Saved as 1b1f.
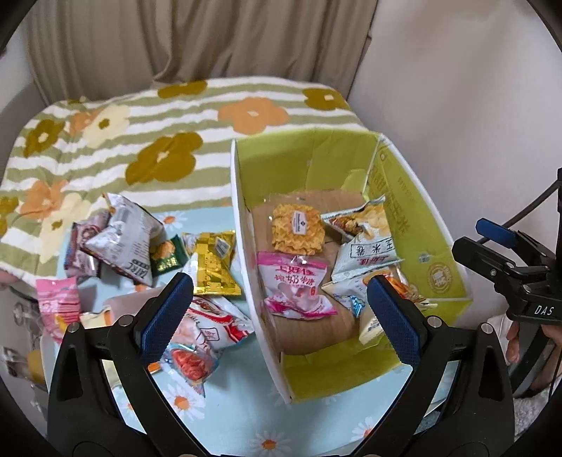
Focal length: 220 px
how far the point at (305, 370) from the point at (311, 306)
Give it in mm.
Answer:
~79 millimetres
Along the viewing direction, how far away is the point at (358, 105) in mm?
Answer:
1128 millimetres or so.
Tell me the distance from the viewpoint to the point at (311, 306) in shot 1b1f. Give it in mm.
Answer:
The depth is 236 millimetres.
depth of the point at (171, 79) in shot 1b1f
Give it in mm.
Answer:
The depth is 973 millimetres.
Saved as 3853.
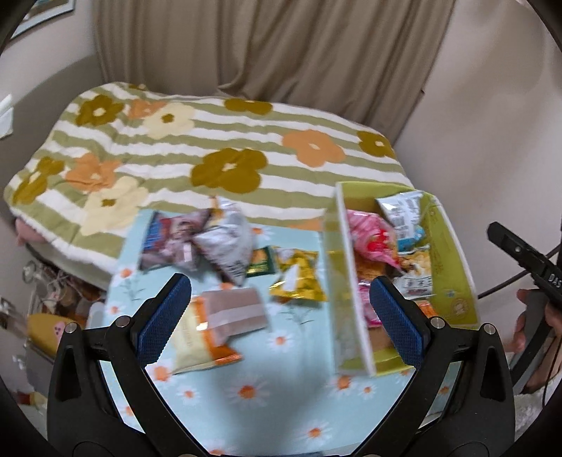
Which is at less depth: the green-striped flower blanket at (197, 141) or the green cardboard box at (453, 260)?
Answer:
The green cardboard box is nearer.
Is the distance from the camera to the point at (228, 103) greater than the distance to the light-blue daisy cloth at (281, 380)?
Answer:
Yes.
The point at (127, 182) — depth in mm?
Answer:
It's roughly 618 millimetres from the lens.
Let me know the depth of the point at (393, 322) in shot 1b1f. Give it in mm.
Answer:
I'd say 76 millimetres.
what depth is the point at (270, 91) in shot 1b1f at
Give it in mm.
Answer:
Roughly 922 millimetres.
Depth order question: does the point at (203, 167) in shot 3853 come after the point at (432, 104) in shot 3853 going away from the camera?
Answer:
No.
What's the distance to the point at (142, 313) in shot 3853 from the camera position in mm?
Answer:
68 millimetres or so.
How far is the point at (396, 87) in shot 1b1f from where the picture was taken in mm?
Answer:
The point at (396, 87) in shot 1b1f sits about 800 millimetres away.
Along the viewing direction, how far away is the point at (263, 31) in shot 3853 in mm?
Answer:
847 millimetres, roughly.
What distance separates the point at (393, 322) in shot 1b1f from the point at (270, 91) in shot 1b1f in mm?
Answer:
Around 1068 millimetres, point to point.
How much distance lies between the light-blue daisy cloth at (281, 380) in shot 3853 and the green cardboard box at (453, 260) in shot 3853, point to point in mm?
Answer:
Around 376 millimetres, point to point.
